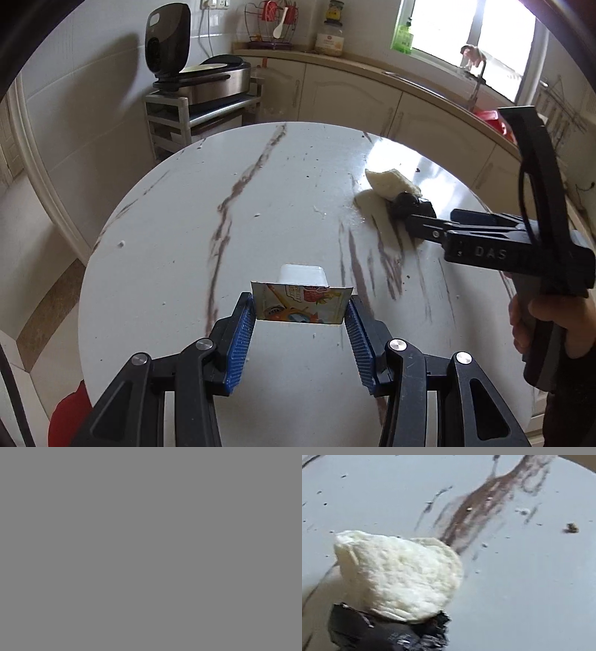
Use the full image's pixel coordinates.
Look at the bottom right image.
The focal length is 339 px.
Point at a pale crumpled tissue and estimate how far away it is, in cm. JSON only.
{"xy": [401, 577], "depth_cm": 13.9}
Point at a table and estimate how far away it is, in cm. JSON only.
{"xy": [571, 528], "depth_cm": 19.5}
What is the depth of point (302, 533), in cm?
21.8
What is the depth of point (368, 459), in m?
0.270
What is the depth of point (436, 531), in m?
0.203
